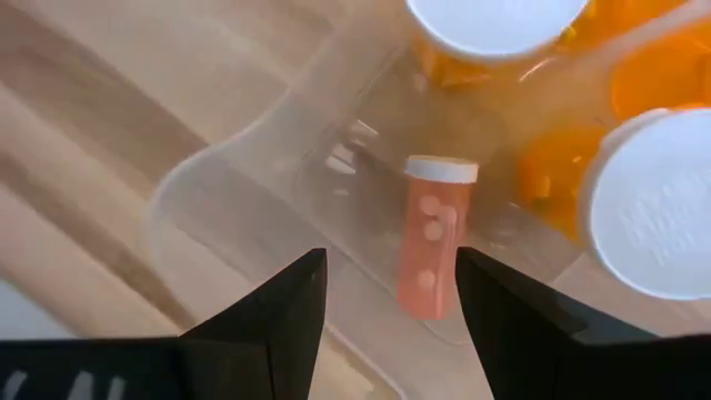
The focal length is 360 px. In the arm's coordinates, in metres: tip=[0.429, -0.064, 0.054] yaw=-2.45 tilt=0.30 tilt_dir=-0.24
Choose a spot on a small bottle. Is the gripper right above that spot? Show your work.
Small bottle: pixel (442, 177)
Where the gripper would land: (407, 232)
Gap right in the image ≈ 0.013 m
Gap up in the image ≈ 0.023 m
Image right, in the arm's axes = (cos(yaw), sin(yaw)) = (cos(-2.45), sin(-2.45)) = (-0.770, -0.638)
Image up, in the arm's axes = (-sin(yaw), cos(yaw)) = (0.638, -0.770)
Move = gap right × image right + gap up × image up = 0.013 × (-0.770, -0.638) + 0.023 × (0.638, -0.770) = (0.005, -0.026) m
Target = tip + move = (0.429, -0.064) + (0.005, -0.026) = (0.434, -0.090) m
Distance to move = √(0.005² + (-0.026)²) = 0.026 m
Lined up (within 0.02 m)? 0.026 ≥ 0.02, so no
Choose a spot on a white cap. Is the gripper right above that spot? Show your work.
White cap: pixel (646, 190)
Where the gripper would land: (407, 232)
Gap right in the image ≈ 0.059 m
Gap up in the image ≈ 0.024 m
Image right, in the arm's axes = (cos(yaw), sin(yaw)) = (cos(-2.45), sin(-2.45)) = (-0.770, -0.638)
Image up, in the arm's axes = (-sin(yaw), cos(yaw)) = (0.638, -0.770)
Move = gap right × image right + gap up × image up = 0.059 × (-0.770, -0.638) + 0.024 × (0.638, -0.770) = (-0.030, -0.056) m
Target = tip + move = (0.429, -0.064) + (-0.030, -0.056) = (0.399, -0.120) m
Distance to move = √((-0.030)² + (-0.056)²) = 0.064 m
Lined up (within 0.02 m)? 0.064 ≥ 0.02, so no
